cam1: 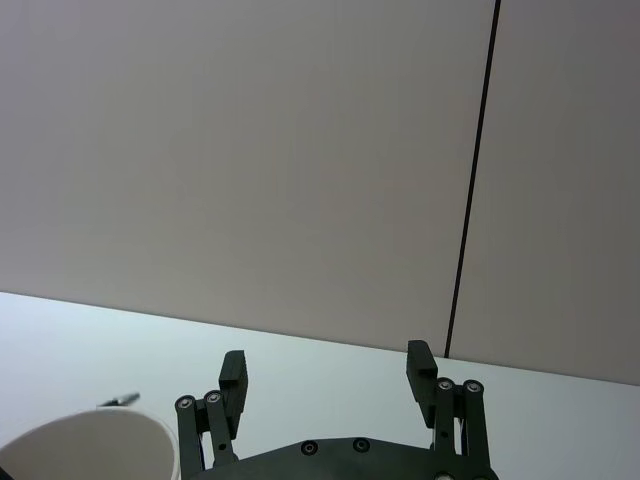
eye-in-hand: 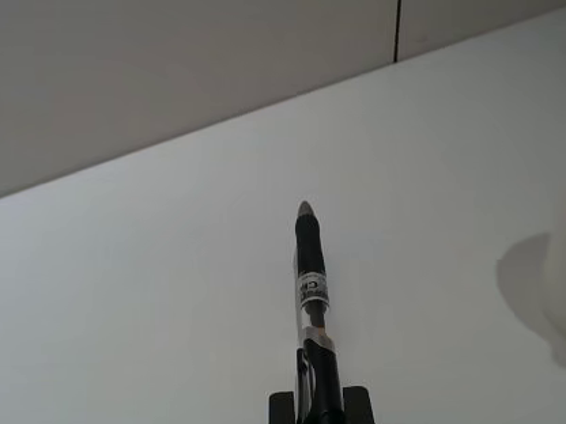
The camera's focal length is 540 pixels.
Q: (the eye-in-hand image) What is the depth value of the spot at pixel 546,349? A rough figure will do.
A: 224 millimeters
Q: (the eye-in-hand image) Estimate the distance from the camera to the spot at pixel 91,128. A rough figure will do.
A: 363 millimeters
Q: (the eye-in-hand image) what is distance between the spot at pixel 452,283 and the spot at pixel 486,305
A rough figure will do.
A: 20 millimeters
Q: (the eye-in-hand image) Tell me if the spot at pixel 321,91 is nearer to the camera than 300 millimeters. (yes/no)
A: No
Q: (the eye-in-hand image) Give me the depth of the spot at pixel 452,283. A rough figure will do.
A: 263 millimeters
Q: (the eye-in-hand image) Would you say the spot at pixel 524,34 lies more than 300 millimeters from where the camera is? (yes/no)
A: Yes
